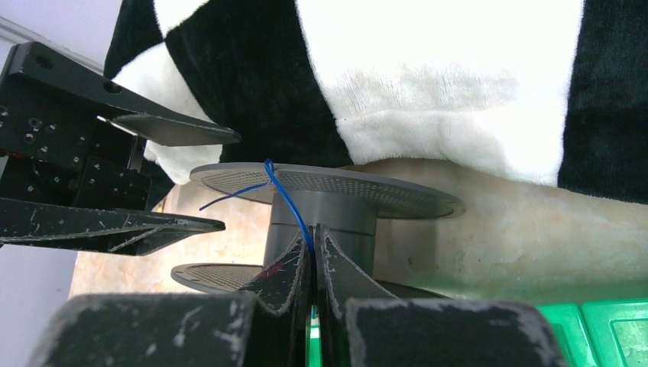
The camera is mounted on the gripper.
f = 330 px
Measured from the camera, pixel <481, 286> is 0.27 meters away.
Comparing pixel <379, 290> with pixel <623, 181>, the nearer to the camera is pixel <379, 290>.
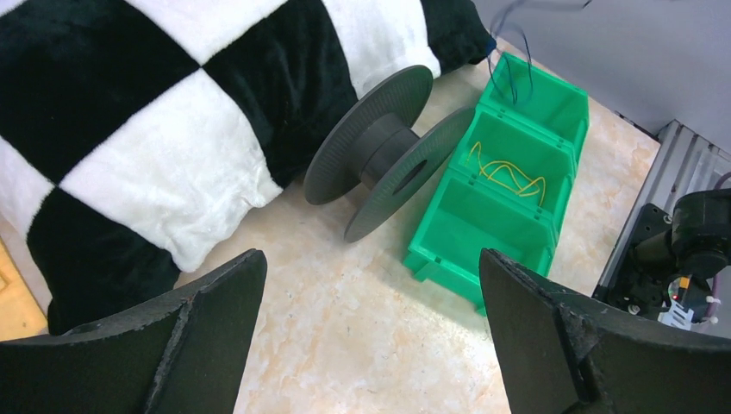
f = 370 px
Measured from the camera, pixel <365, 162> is 0.40 meters away.
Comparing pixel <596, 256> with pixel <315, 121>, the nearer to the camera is pixel <315, 121>.
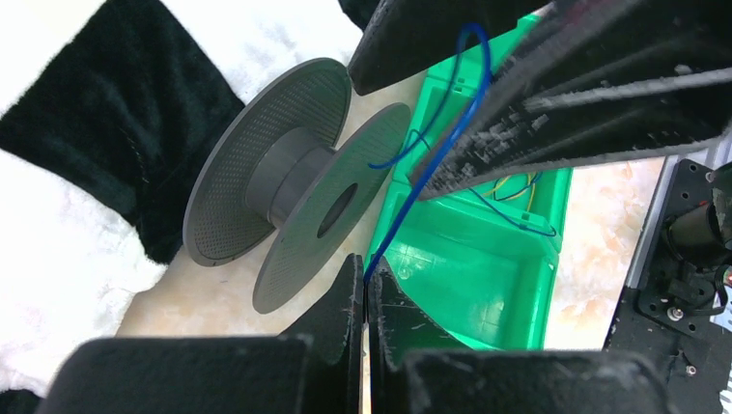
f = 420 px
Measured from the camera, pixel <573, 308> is 0.42 meters away.
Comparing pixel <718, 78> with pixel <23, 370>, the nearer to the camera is pixel <718, 78>.
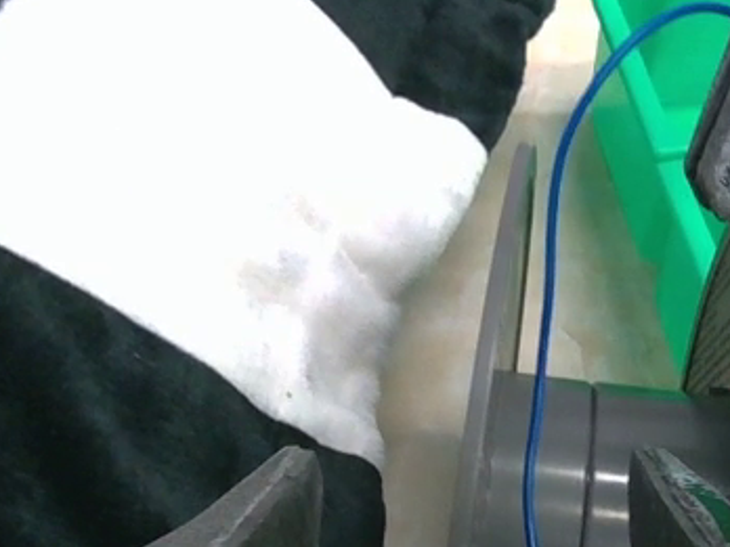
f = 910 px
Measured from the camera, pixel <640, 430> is 0.22 meters away.
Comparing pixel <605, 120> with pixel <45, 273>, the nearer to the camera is pixel <45, 273>.
